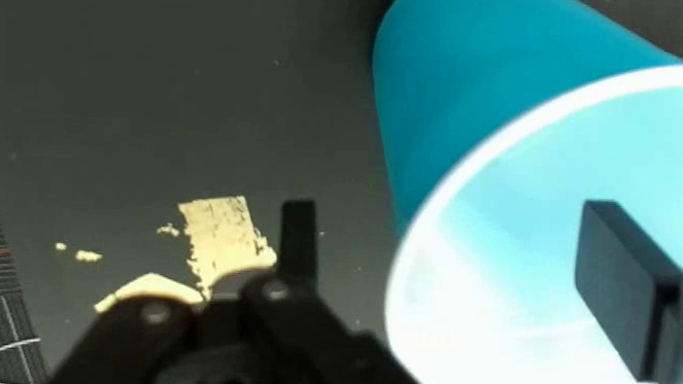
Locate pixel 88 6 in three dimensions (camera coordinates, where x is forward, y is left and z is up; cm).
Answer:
(23.1, 7.9, 5.8)

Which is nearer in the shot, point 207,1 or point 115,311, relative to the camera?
point 115,311

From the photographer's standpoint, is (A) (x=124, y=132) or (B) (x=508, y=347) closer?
(B) (x=508, y=347)

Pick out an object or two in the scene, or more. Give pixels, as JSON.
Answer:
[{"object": "blue cup", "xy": [519, 75]}]

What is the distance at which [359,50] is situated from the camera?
25.6cm

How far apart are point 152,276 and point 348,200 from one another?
82mm

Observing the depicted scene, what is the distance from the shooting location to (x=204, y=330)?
12.0cm

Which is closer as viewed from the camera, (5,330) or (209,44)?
(209,44)

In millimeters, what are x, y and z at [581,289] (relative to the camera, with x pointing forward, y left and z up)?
(169, -52, -21)

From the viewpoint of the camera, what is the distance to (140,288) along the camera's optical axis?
296mm

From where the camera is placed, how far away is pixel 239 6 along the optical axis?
0.24 meters

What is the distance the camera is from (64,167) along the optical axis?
10.36 inches

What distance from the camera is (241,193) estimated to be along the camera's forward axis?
283mm

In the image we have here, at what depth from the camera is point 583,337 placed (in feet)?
0.62

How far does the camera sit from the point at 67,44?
0.777 ft

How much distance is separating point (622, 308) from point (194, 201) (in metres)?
0.17

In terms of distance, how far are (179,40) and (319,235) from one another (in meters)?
0.10

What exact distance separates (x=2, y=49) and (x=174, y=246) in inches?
3.81
